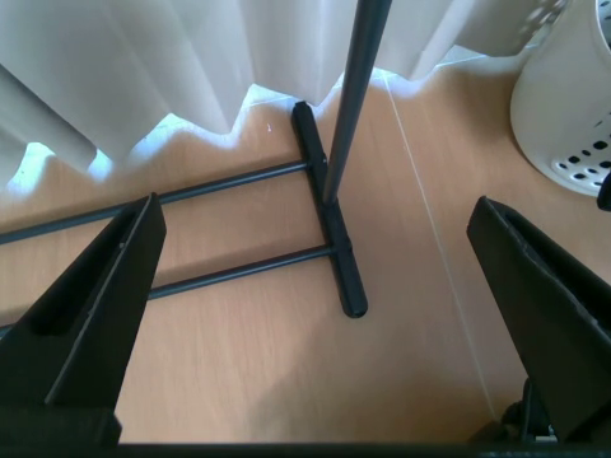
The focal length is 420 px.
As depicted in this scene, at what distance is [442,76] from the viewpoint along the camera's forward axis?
2.762 feet

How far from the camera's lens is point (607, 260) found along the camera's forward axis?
749 mm

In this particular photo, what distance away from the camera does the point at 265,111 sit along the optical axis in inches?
31.92

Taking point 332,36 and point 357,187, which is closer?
point 332,36

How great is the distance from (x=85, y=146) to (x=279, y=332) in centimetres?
45.4

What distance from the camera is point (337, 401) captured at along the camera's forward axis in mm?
682

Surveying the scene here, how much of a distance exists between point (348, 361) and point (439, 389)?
156mm

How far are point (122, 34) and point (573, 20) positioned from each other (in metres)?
0.614

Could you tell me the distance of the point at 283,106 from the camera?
0.809 m

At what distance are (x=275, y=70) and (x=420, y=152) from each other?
1.016 ft

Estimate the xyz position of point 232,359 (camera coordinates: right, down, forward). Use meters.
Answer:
(-0.124, 0.219, 0.695)

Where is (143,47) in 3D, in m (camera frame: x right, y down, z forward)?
(-0.227, -0.253, 0.568)

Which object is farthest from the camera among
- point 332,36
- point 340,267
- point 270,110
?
point 270,110

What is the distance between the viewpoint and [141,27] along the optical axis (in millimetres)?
518

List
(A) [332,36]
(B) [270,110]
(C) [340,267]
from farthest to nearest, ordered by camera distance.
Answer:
(B) [270,110] > (C) [340,267] > (A) [332,36]

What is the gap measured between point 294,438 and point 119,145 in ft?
1.880

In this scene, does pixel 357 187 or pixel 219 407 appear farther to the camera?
pixel 357 187

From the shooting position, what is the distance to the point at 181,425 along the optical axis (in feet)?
2.186

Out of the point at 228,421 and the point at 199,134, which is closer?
the point at 228,421

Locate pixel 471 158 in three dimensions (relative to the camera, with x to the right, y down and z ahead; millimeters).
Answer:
(313, -134, 796)

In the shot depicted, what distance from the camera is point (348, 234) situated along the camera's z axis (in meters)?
0.722

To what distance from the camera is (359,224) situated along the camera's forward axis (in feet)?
2.490

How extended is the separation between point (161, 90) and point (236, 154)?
17.6cm
